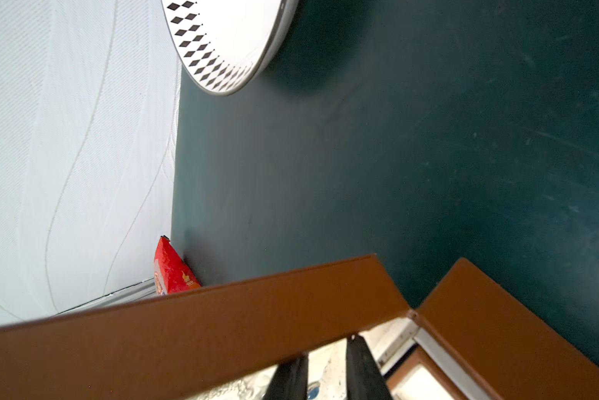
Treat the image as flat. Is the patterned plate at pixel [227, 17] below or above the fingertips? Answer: above
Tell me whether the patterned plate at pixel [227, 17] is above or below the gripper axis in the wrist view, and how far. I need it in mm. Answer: up 125
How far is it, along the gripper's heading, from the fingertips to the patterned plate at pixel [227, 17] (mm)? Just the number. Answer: 228
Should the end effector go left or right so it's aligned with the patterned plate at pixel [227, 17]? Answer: left
